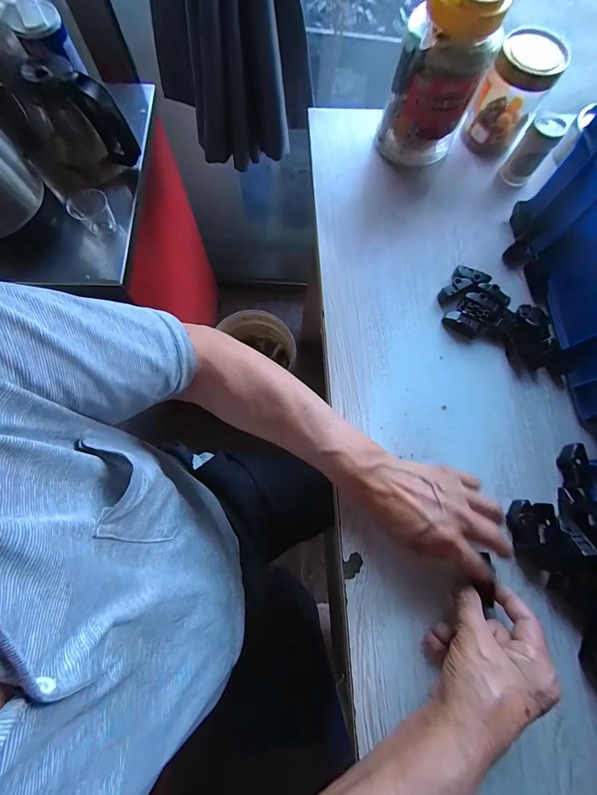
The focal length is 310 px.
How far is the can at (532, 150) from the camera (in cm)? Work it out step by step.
Edge pixels: (559, 114), (508, 185)
Actual size ≈ 12.5 cm
Size in pixels = √((559 - 508)² + (185 - 114)²) = 87 px
Distance from the camera = focal length × actual size / size in pixels = 310 × 12.5 / 87 = 44.5 cm
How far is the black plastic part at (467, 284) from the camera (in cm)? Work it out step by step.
Edge pixels: (438, 302), (489, 275)
Actual size ≈ 7.8 cm
Size in pixels = √((489 - 438)² + (302 - 275)²) = 58 px
Distance from the camera = focal length × actual size / size in pixels = 310 × 7.8 / 58 = 41.7 cm
